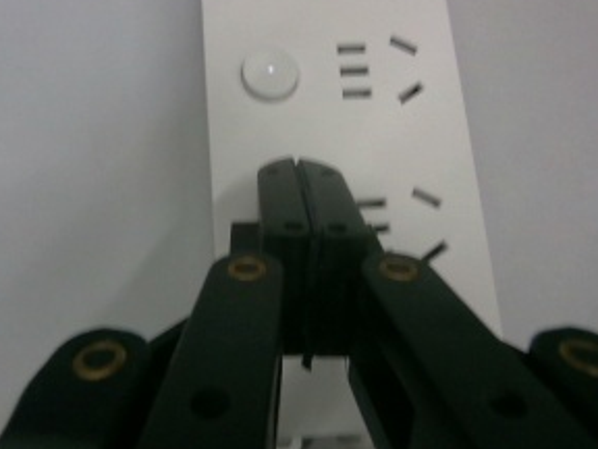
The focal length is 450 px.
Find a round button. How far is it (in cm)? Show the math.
Location: (270, 73)
Edge pixels: (241, 75), (297, 75)
Size in the image = 297 - 241 = 56 px
True size ≈ 1.4 cm
Depth = focal length × true size / size in the image = 450 × 1.4 / 56 = 11.2 cm
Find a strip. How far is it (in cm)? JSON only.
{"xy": [343, 125], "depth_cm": 11.5}
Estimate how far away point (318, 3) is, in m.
0.122
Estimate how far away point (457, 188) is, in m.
0.114
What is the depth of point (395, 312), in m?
0.065
